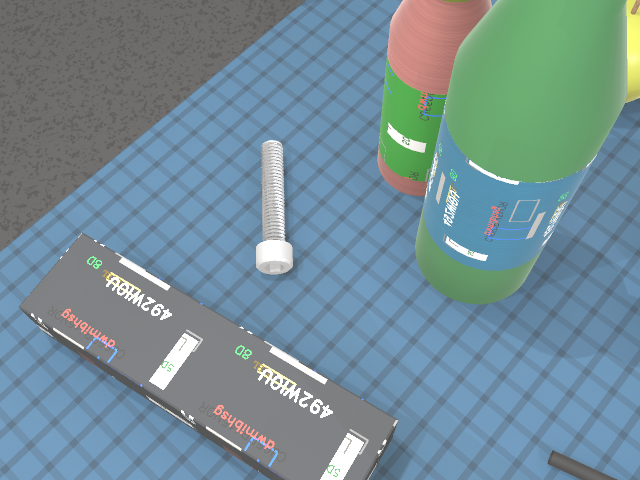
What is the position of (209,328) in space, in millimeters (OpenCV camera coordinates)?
(-49, 39, 322)

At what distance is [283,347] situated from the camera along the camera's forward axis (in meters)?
0.355

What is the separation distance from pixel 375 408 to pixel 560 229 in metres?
0.149

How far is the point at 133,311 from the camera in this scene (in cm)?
32.7

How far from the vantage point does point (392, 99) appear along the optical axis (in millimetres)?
337

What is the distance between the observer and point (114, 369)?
1.037ft

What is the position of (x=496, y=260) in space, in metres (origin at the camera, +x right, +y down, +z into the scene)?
(0.077, 0.009, 0.318)

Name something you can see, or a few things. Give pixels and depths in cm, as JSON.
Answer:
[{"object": "box", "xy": [207, 369], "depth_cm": 31.4}]

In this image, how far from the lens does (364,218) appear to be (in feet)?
1.269

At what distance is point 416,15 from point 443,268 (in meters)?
0.118

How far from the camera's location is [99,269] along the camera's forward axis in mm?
337

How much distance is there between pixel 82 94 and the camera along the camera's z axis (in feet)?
4.052

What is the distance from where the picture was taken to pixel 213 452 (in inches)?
13.08

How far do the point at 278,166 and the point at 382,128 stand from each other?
60mm

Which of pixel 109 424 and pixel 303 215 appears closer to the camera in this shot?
pixel 109 424

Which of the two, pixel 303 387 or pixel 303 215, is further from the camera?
pixel 303 215

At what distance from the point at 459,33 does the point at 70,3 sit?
1212mm

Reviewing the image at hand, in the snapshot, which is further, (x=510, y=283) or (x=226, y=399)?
(x=510, y=283)
